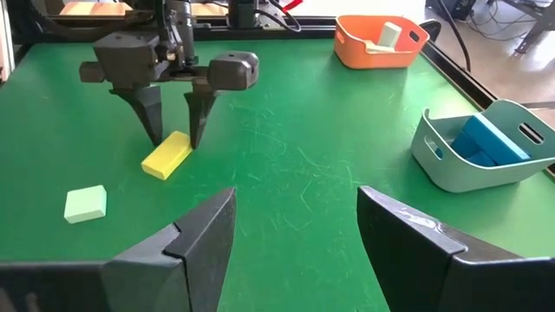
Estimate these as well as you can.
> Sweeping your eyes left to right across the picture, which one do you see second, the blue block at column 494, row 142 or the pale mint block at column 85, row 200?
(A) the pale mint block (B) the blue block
B
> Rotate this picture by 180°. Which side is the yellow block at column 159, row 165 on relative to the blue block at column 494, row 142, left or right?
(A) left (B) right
B
